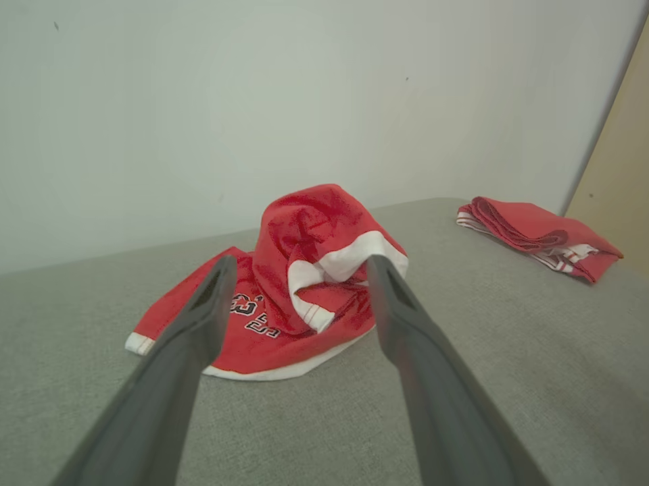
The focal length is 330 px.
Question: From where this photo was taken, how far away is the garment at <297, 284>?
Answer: 254 mm.

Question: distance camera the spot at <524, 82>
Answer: 858 mm.

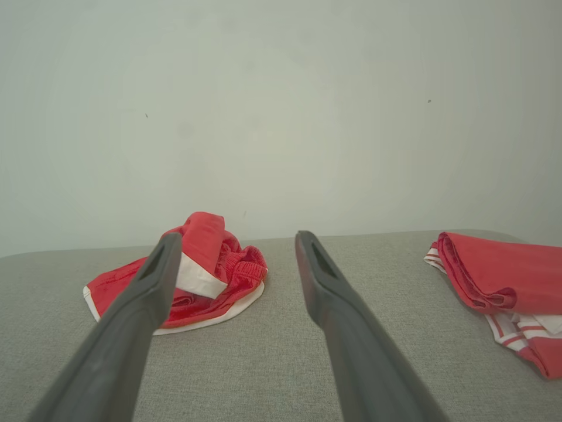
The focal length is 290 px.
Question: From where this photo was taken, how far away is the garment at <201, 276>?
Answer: 269 mm.

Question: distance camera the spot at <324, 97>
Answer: 595 mm.

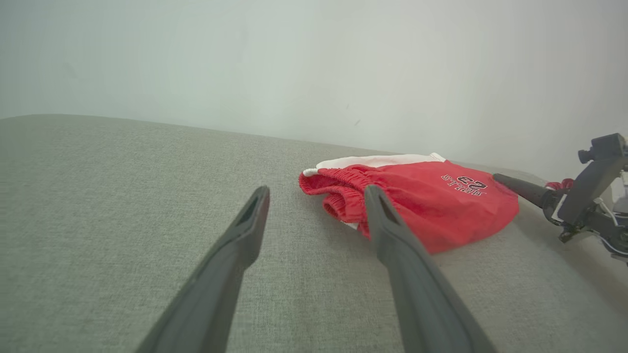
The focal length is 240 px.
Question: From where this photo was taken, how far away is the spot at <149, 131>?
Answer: 326 mm.

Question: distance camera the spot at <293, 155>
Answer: 340 mm.

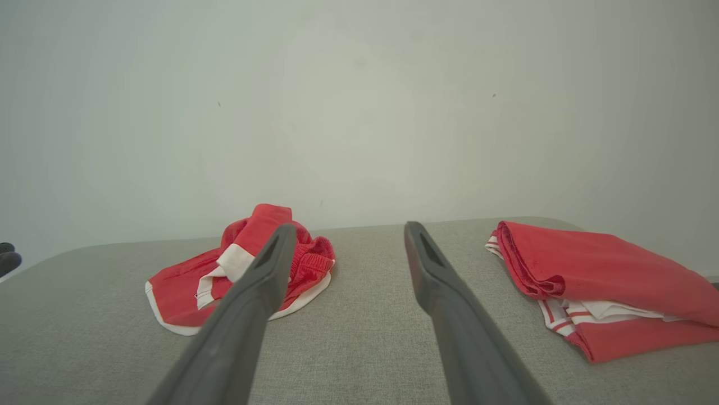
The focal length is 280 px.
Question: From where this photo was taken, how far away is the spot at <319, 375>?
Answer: 233 mm.

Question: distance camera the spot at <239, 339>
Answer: 64 mm.

